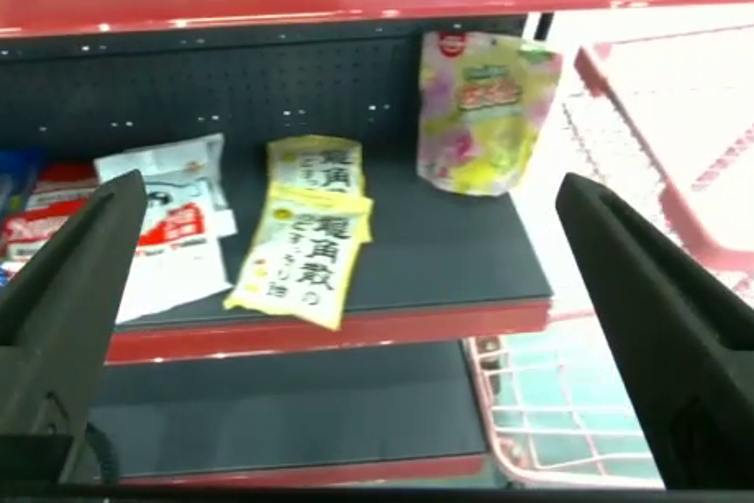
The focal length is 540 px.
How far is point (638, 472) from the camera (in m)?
0.94
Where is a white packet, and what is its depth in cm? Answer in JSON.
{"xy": [171, 225], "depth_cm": 65.2}
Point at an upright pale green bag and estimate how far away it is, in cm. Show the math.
Position in the image: (482, 107)
Edges: (477, 195), (495, 33)
Size in the image = √((495 - 477)² + (195 - 33)²) = 163 px
Real size ≈ 20.6 cm
Depth = focal length × real size / size in the image = 540 × 20.6 / 163 = 68.2 cm
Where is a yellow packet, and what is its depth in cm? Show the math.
Position in the image: (307, 233)
Edges: (253, 241), (352, 268)
Size in the image = √((352 - 253)² + (268 - 241)²) = 103 px
Real size ≈ 12.5 cm
Depth = focal length × real size / size in the image = 540 × 12.5 / 103 = 65.5 cm
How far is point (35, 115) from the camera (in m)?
0.73
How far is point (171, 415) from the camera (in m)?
0.94
